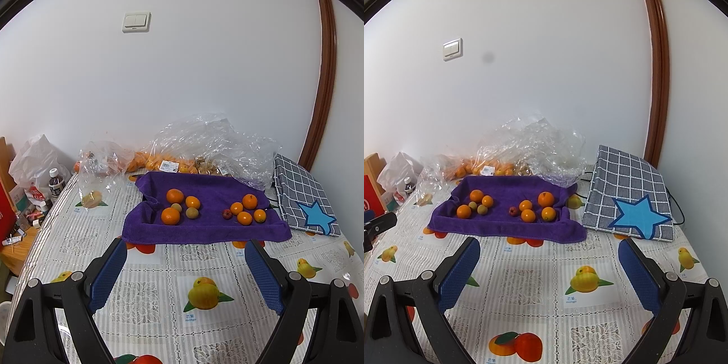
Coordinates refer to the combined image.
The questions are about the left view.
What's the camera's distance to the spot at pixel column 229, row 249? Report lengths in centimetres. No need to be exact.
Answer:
33
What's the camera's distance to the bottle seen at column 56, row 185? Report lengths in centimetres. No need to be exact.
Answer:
44
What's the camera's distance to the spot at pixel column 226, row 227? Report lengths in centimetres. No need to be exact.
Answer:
33
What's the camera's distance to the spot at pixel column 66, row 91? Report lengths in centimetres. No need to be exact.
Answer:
47
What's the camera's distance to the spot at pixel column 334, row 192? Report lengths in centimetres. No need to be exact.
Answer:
52
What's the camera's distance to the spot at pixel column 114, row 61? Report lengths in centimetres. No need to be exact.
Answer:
45
